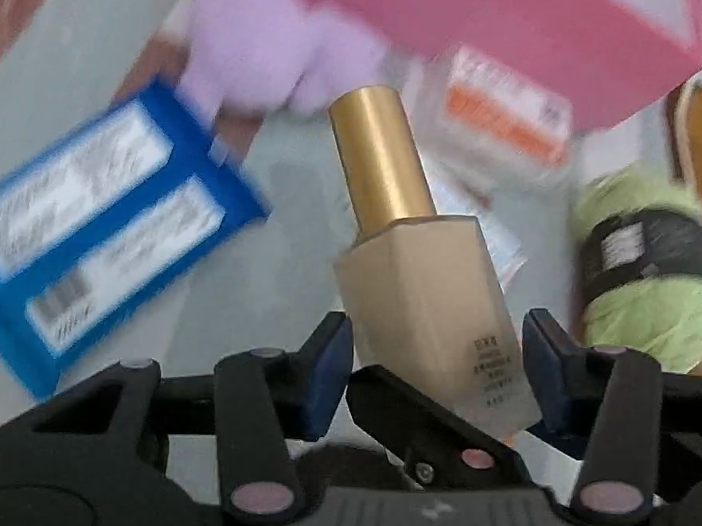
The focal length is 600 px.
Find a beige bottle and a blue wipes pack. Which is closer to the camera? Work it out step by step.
Beige bottle: pixel (420, 294), depth ≈ 14.9 cm
Blue wipes pack: pixel (53, 258), depth ≈ 19.5 cm
Comparison: 14.9 < 19.5
Closer to the camera: beige bottle
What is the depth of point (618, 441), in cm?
7.2
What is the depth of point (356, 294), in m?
0.159
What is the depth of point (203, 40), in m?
0.251
